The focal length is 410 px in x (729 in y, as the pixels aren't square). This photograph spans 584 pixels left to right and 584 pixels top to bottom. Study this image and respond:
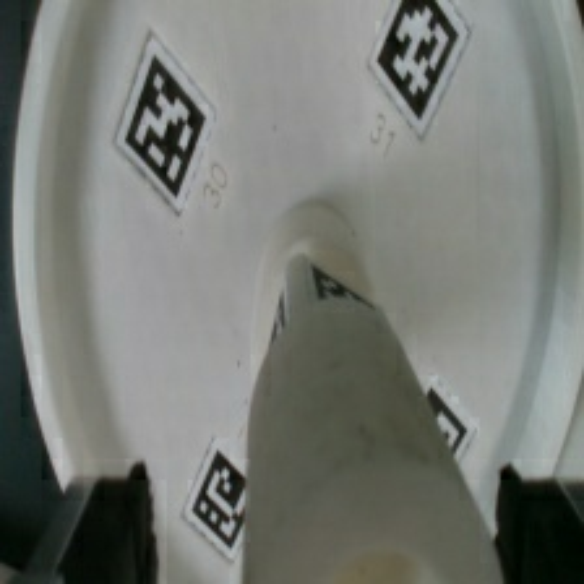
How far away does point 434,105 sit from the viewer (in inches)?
5.78

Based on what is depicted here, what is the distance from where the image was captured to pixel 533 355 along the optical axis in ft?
0.543

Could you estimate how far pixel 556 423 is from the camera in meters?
0.161

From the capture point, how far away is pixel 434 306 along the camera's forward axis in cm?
16.2

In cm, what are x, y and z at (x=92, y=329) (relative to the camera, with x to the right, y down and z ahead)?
(-7.8, 0.9, 15.8)

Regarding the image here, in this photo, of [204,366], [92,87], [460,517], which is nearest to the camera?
[460,517]

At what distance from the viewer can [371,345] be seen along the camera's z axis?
0.269 ft

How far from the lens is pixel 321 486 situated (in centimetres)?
6.1

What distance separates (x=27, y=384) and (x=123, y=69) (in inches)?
3.34

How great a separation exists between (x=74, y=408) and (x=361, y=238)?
11.6cm

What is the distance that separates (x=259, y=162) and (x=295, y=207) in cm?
1.6

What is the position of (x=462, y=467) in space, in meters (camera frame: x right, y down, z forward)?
(0.071, 0.043, 0.177)

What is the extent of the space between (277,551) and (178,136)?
0.106 m

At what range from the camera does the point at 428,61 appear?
14.4 cm

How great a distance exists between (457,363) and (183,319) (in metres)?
0.110

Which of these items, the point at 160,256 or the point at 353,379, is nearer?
the point at 353,379

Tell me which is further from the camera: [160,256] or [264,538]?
[160,256]

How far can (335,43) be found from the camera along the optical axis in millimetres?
141

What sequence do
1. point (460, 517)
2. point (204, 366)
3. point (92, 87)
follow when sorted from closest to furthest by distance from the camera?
point (460, 517) → point (92, 87) → point (204, 366)

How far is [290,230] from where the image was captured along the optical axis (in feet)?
0.498

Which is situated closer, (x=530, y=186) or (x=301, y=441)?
(x=301, y=441)

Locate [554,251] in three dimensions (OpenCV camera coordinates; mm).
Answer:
(96, -7, 154)
